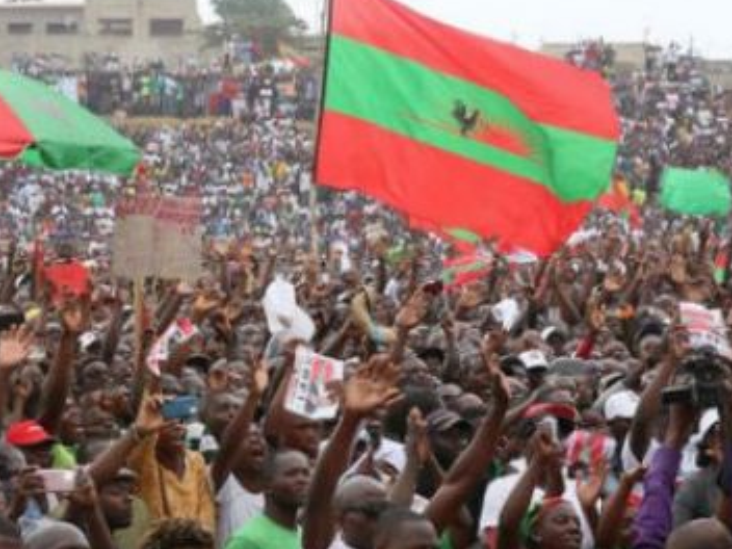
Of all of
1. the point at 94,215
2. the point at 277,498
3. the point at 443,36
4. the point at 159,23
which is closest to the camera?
the point at 277,498

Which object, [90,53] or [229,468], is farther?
[90,53]

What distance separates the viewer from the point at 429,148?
1280 centimetres

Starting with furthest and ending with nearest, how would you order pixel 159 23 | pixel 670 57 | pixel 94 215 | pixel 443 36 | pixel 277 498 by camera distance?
1. pixel 159 23
2. pixel 670 57
3. pixel 94 215
4. pixel 443 36
5. pixel 277 498

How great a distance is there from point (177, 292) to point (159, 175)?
2958cm

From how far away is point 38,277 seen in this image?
1455 centimetres

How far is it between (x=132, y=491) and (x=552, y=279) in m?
8.23

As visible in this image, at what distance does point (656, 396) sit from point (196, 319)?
3.55m

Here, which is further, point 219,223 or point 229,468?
point 219,223

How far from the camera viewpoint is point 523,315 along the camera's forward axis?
556 inches

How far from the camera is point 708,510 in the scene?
21.8ft

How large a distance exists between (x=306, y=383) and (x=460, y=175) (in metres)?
5.71

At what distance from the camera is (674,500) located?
669 centimetres

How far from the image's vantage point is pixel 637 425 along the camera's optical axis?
8.27m

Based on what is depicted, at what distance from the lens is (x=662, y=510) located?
629 centimetres

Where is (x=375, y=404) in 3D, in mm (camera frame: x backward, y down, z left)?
(-5957, 352, -25)

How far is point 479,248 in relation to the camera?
17.0 m

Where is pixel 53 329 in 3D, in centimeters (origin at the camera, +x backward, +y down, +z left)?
(-1112, 28, 159)

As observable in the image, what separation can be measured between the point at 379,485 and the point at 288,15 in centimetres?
6533

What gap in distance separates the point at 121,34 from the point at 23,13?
5320mm

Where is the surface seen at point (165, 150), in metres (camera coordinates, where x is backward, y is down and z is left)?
(-42.43, -2.39, 3.88)

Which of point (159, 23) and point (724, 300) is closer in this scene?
point (724, 300)

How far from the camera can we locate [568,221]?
13031 mm
